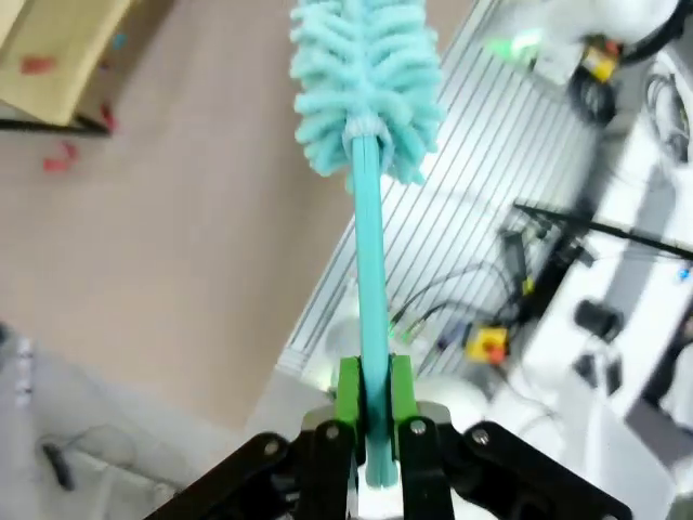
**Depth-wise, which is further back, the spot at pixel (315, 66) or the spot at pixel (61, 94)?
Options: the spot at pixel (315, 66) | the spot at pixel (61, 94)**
the spot at pixel (61, 94)

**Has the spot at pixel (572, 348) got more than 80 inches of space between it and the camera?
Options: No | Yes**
No

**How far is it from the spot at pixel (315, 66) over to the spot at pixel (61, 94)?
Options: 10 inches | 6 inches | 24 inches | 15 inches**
15 inches

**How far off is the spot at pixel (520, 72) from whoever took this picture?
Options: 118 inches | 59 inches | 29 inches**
29 inches

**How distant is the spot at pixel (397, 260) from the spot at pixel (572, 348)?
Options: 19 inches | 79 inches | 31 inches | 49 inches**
19 inches

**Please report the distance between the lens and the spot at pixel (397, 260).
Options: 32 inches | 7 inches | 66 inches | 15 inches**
32 inches

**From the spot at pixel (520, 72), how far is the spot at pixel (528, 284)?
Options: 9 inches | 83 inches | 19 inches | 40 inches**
19 inches

